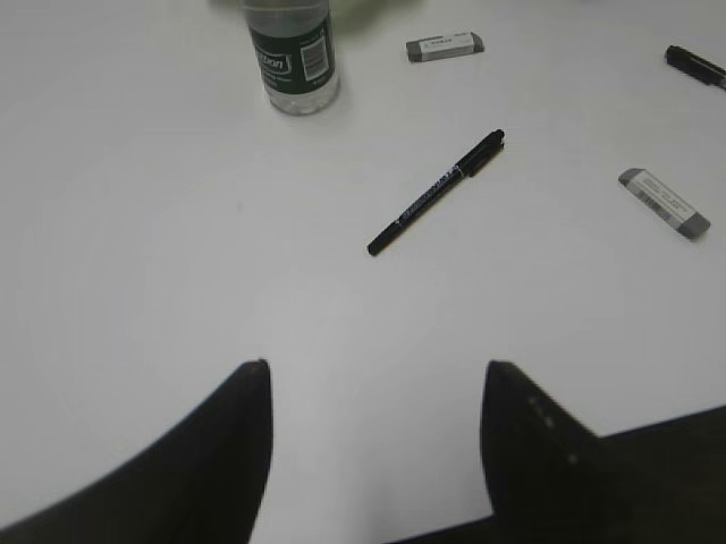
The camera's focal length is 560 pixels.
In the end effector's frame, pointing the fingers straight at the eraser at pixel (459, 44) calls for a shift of 7.3 centimetres to the right and 6.9 centimetres up.
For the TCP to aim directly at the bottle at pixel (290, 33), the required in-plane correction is 5.2 centimetres to the left and 7.7 centimetres up.
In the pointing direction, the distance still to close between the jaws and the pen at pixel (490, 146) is 30.8 centimetres.
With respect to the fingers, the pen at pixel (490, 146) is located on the right.
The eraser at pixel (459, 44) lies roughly 39.9 centimetres from the fingertips.
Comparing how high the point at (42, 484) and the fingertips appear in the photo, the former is lower.
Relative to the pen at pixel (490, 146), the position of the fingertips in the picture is lower.
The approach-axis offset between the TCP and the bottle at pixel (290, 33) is 29.8 centimetres.
